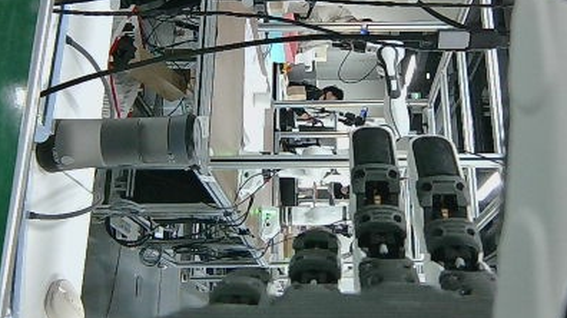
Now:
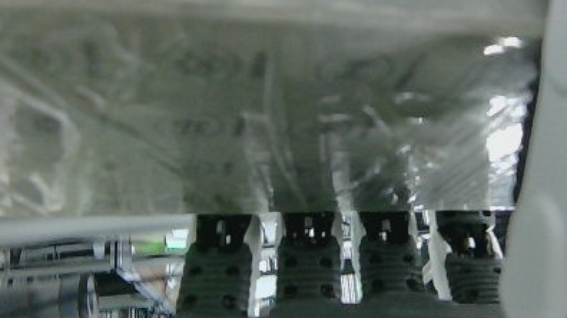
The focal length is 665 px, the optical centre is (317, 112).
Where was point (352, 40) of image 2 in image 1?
out of view
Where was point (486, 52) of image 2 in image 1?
out of view
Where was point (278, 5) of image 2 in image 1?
out of view
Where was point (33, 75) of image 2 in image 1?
out of view
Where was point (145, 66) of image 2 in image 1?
out of view
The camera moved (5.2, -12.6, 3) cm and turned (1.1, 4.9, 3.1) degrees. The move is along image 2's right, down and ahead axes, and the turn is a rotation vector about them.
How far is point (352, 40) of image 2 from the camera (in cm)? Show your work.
Same point in image 1: out of view, so can't triangulate
Depth ≈ 11.7 cm
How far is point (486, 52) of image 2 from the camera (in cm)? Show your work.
Same point in image 1: out of view, so can't triangulate
Depth ≈ 12.0 cm
